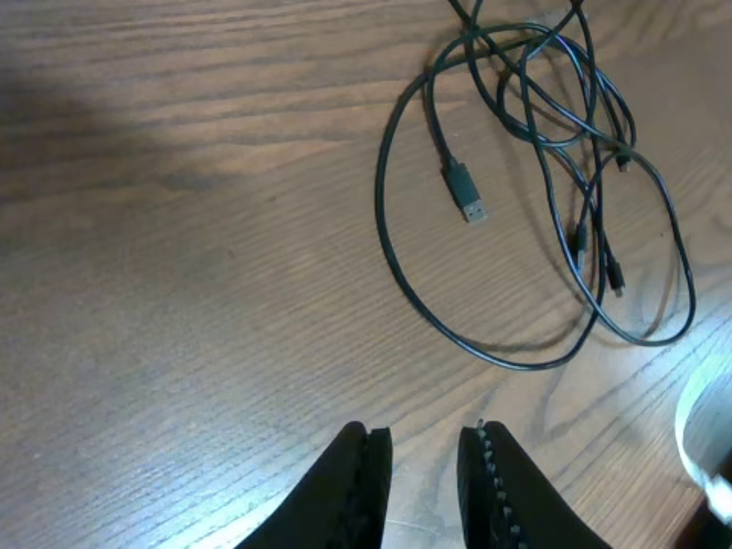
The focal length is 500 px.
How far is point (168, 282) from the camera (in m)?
0.239
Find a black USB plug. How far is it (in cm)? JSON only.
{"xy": [458, 177], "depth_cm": 33.1}
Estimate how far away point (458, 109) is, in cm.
35.0
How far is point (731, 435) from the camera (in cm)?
44.5
